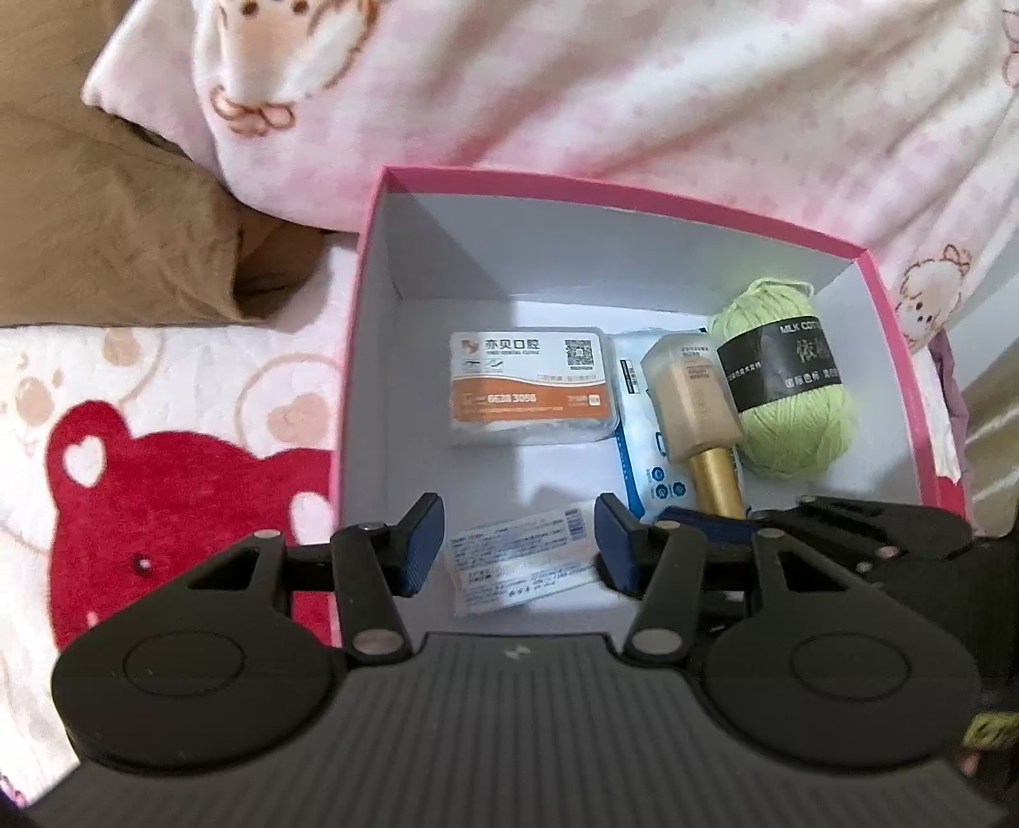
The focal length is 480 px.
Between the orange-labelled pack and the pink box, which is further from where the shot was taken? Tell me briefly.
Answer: The orange-labelled pack is more distant.
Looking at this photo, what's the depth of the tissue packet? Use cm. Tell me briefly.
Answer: Looks like 21.7 cm.
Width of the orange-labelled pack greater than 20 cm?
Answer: No.
